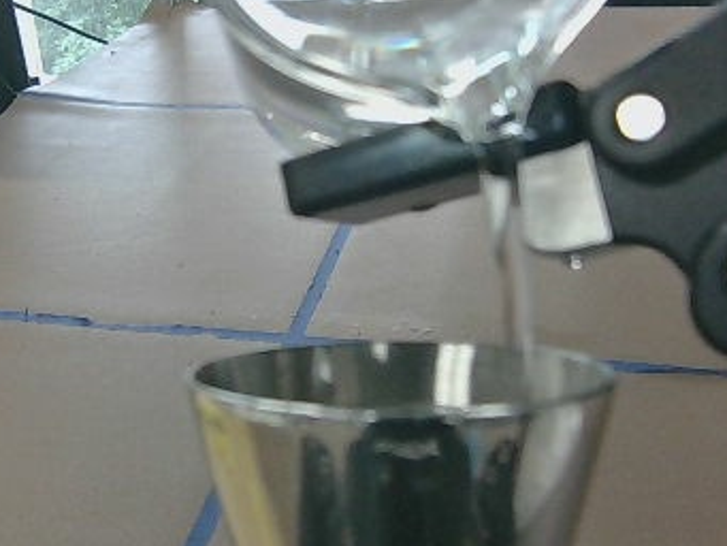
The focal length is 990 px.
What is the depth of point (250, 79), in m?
0.213
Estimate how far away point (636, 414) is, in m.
0.505
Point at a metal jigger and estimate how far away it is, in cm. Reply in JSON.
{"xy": [406, 517], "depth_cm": 18.5}
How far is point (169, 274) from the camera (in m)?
0.676
